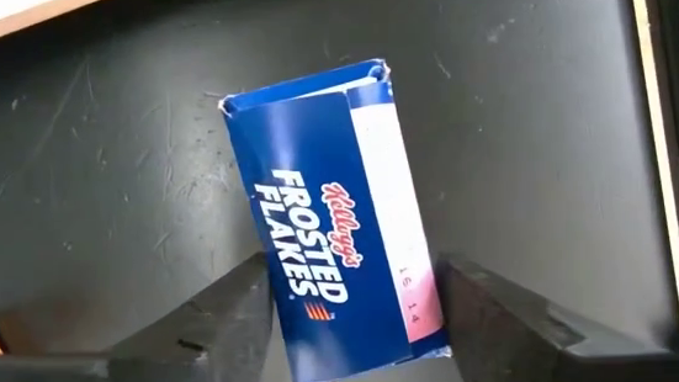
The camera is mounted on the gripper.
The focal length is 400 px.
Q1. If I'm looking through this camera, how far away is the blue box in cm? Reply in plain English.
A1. The blue box sits about 8.5 centimeters away.

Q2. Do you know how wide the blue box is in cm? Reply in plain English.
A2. Approximately 3.7 centimeters.

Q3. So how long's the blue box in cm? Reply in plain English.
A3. I'd say 6.8 centimeters.

